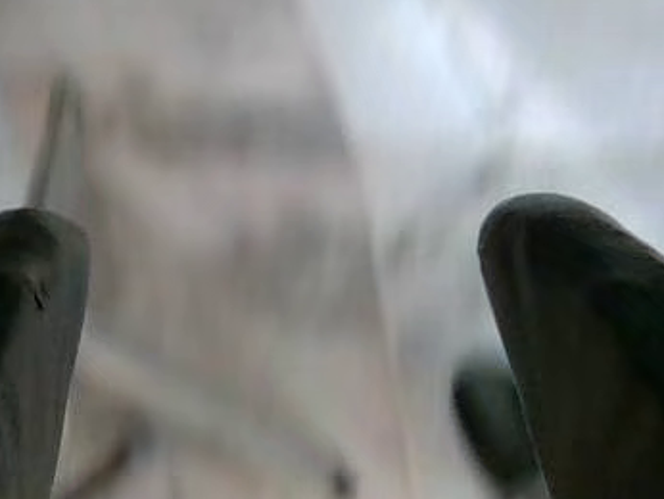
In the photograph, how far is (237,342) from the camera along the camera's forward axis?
727 mm

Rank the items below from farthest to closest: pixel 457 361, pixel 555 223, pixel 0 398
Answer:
pixel 457 361
pixel 555 223
pixel 0 398

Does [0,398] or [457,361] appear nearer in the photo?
[0,398]

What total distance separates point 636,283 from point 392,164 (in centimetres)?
64.6

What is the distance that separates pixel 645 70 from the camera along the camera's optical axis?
708 millimetres

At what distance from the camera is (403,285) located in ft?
2.333

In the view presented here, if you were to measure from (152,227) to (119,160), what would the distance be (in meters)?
0.078

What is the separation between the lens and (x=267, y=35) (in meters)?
0.752

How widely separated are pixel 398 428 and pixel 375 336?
3.18 inches

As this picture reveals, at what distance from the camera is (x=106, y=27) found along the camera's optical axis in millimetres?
777

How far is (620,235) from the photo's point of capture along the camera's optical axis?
0.090m

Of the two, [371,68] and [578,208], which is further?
[371,68]

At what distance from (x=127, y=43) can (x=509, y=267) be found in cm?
74.3

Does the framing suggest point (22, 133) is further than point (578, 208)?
Yes

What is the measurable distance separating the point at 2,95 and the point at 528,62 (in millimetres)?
518

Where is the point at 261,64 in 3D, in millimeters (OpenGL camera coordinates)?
(-68, 180, -749)

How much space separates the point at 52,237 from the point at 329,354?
0.636 meters

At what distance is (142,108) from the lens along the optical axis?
2.513ft

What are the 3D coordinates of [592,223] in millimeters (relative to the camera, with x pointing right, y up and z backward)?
(29, 3, -93)

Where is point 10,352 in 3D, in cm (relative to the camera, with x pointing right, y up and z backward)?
(-2.8, -0.9, -6.6)

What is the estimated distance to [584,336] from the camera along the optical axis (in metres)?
0.079

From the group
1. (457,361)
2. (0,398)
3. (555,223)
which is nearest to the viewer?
(0,398)

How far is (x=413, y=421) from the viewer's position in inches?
27.68
